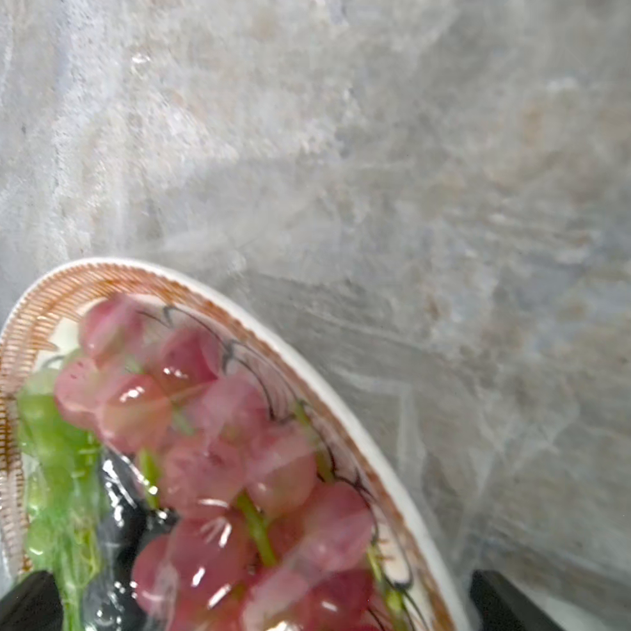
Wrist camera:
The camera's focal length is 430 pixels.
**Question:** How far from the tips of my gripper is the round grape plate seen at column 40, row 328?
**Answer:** Approximately 117 millimeters.

